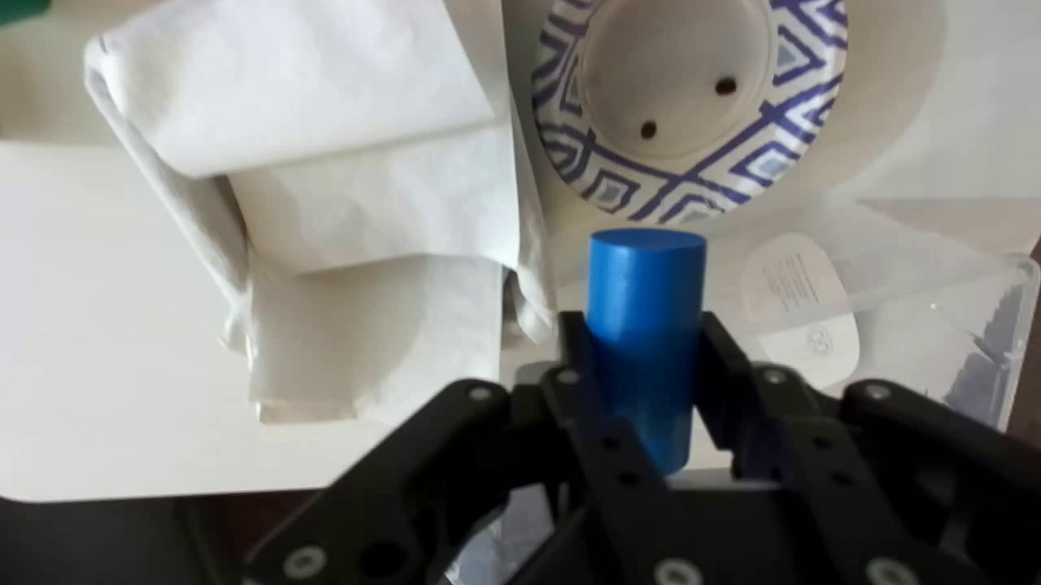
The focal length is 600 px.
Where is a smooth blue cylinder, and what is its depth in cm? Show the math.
Location: (645, 261)
Edge pixels: (593, 347), (694, 353)
Apparent span = √((694 - 593)² + (353 - 347)²) = 101 px
Real span ≈ 2.5 cm
Depth = focal length × real span / apparent span = 600 × 2.5 / 101 = 14.9 cm
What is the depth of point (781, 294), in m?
0.397
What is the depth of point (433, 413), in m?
0.112
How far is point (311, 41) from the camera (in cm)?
19.6
